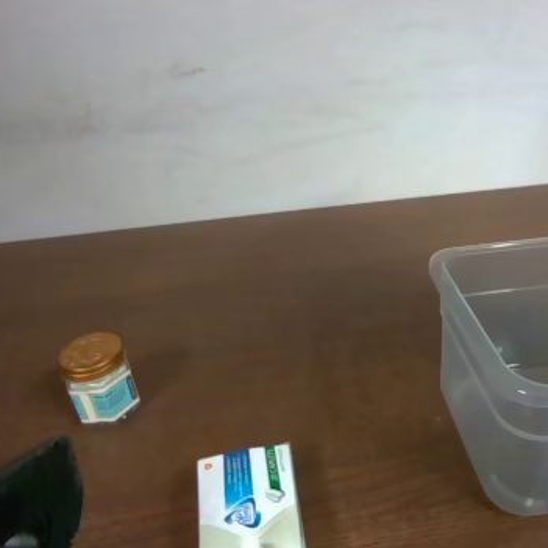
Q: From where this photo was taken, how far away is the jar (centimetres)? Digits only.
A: 31.7
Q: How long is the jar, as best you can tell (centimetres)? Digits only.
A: 5.9
